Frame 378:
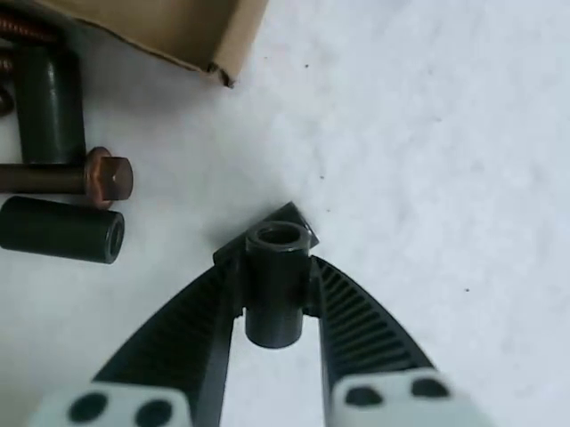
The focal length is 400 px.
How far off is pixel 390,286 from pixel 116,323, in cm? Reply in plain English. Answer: 11 cm
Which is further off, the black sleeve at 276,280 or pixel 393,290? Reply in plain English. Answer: Pixel 393,290, I'd say.
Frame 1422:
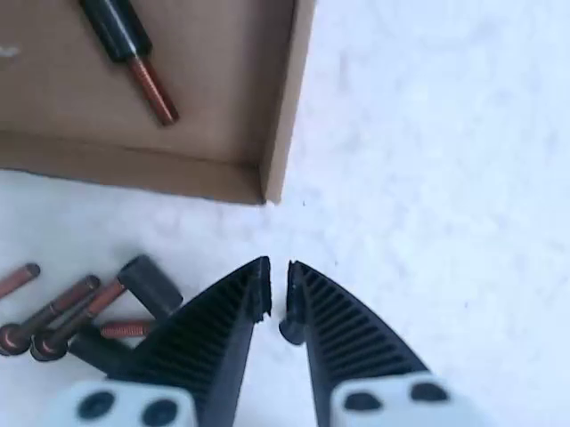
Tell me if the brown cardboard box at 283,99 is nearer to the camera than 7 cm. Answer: No
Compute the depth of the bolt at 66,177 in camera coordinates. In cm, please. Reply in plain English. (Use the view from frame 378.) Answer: That's 13 cm.
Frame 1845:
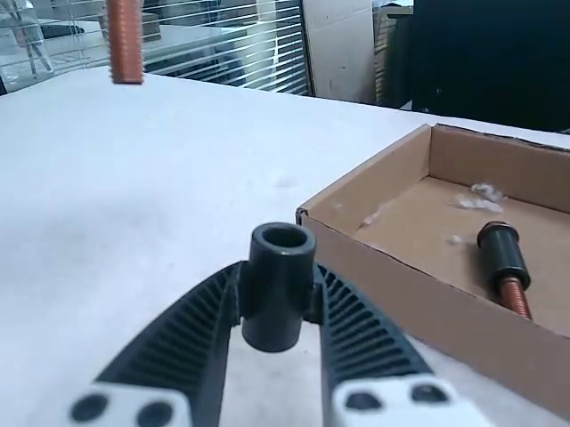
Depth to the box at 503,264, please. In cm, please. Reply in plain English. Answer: About 20 cm.
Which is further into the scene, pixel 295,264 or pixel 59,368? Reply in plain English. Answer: pixel 59,368
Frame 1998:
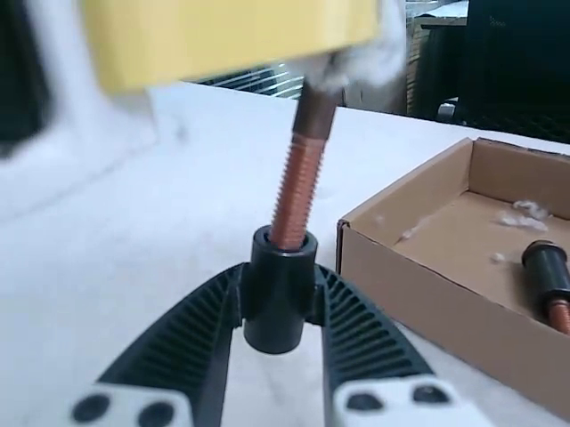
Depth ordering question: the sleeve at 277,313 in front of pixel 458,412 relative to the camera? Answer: No
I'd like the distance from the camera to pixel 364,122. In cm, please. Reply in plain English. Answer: Roughly 45 cm.
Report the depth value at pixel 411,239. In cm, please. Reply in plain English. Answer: 26 cm.
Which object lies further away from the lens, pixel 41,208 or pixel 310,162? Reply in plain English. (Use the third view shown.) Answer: Pixel 310,162 is more distant.
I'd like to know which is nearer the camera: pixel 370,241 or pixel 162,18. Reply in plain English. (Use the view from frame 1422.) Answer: Pixel 162,18, by the look of it.
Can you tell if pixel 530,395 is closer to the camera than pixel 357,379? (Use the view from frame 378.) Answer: No
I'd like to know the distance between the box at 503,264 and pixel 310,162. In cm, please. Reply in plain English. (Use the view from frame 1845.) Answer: Around 18 cm, point to point.
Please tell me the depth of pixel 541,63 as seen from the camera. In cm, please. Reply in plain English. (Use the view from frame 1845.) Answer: Estimated at 62 cm.
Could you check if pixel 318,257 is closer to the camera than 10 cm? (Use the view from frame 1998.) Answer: No
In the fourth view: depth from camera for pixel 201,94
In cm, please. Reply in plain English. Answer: Looks like 56 cm.
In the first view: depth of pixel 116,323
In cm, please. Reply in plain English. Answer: Around 15 cm.
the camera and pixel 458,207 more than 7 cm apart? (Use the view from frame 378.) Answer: Yes
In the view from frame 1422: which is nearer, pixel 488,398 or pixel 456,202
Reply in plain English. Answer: Pixel 456,202 sits closer.
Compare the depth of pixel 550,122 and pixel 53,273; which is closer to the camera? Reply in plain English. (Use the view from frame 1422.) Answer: That would be pixel 550,122.
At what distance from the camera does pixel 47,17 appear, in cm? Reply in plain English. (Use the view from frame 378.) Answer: 13 cm, roughly.
